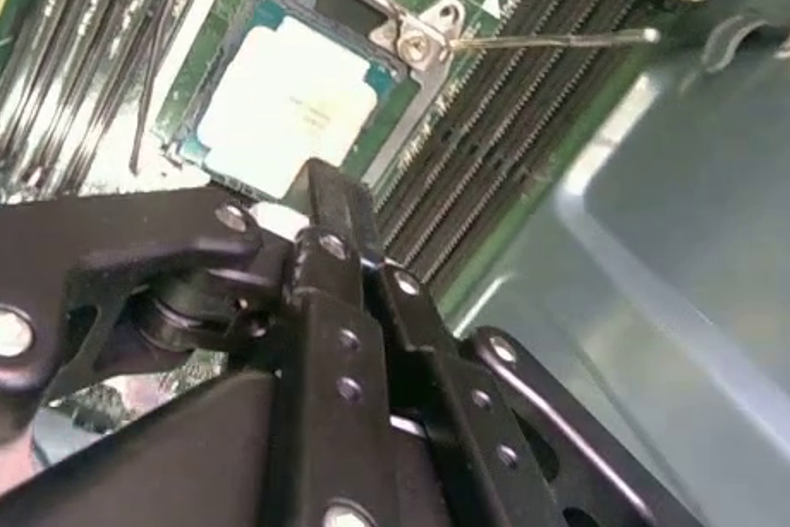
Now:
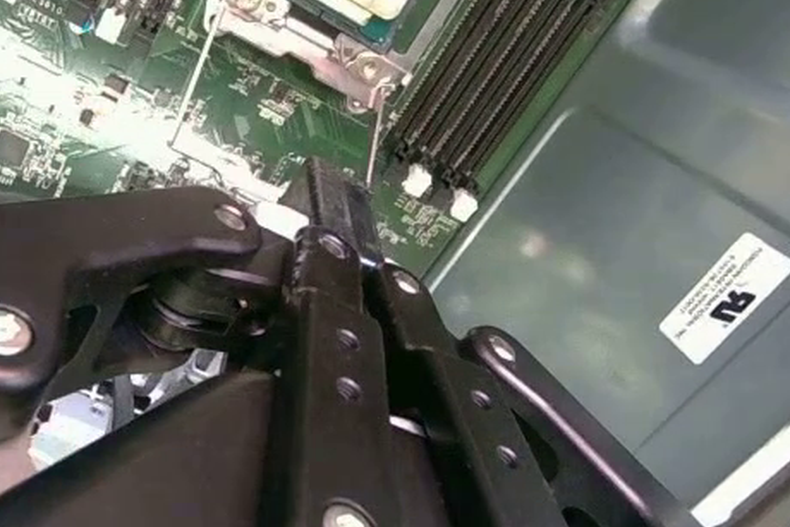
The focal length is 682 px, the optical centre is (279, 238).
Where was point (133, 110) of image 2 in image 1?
hidden
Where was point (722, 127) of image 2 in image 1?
[643, 352]
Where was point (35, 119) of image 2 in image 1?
out of view
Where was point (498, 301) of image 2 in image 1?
hidden
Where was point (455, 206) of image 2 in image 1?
hidden
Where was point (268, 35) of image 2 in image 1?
hidden
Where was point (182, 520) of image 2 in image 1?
on the gripper
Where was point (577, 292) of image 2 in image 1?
hidden
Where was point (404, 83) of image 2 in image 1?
hidden
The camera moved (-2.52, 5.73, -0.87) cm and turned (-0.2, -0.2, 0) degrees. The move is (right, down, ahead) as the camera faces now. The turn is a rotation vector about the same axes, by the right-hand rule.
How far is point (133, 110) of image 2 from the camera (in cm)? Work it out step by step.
In image 1: hidden, so can't triangulate
Estimated depth ≈ 23.9 cm
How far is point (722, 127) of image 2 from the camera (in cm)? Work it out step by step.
In image 1: (643, 352)
Lens distortion: small
With the camera's turn undone = (643, 352) rotated by (0.2, 0.2, 0) degrees = (646, 350)
Disparity in y = 350 - 127 = 223 px
Pixels from centre = 350 - 238 = 112 px
Depth = (focal length × move down - pixels from centre × move ahead) / disparity = (682 × 5.73 - 112 × (-0.87)) / 223 = (3907.86 - (-97.44)) / 223 = 4005.3 / 223 = 18.0 cm
